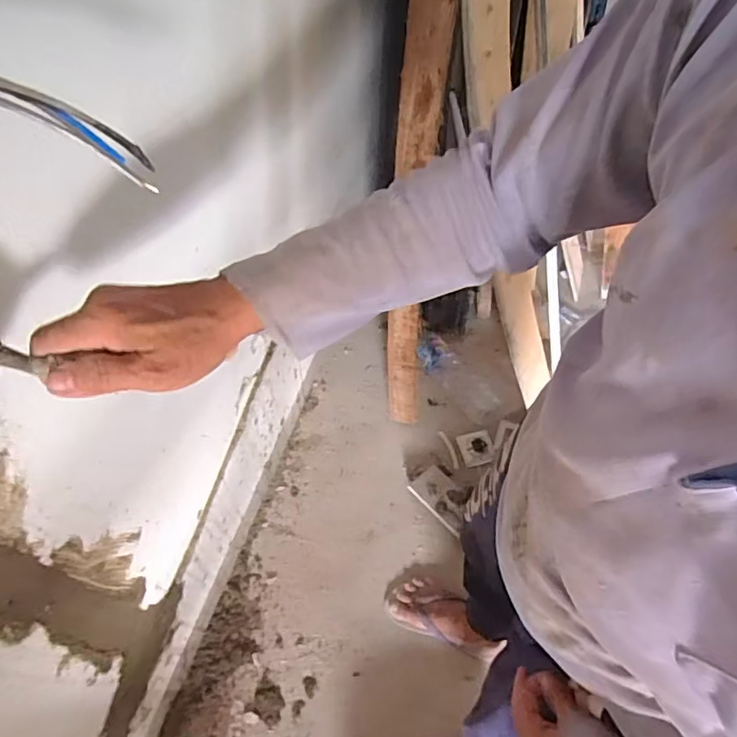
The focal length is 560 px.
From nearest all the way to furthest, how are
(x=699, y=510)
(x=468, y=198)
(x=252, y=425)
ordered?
(x=699, y=510) < (x=468, y=198) < (x=252, y=425)

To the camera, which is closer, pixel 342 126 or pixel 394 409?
pixel 342 126

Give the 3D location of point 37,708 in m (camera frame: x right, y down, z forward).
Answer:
(-0.355, 0.365, 0.600)

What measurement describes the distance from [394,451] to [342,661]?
472 mm

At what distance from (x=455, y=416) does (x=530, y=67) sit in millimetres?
780

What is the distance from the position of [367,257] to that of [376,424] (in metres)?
1.044

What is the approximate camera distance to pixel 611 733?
17.99 inches

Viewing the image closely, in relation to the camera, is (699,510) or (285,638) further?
(285,638)

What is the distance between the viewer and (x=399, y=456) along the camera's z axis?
137.0 cm

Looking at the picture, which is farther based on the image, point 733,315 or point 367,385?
point 367,385

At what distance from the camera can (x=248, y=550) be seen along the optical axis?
4.065 feet

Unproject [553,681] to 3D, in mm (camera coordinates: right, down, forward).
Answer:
(172, 291, 519)

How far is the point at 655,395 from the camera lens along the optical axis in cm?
26.3

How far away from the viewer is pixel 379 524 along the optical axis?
129.3 cm

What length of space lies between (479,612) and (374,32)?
1143 mm

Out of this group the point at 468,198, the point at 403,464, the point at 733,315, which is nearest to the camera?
the point at 733,315

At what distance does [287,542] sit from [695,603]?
1.093 m

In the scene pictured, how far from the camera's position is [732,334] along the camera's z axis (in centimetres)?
20.4

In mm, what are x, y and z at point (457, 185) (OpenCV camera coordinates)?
(60, -124, 378)

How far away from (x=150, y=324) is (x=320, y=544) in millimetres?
1016

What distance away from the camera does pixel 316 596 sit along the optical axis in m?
1.209

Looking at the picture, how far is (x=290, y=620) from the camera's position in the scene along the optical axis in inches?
46.44

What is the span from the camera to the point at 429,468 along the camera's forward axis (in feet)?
4.405
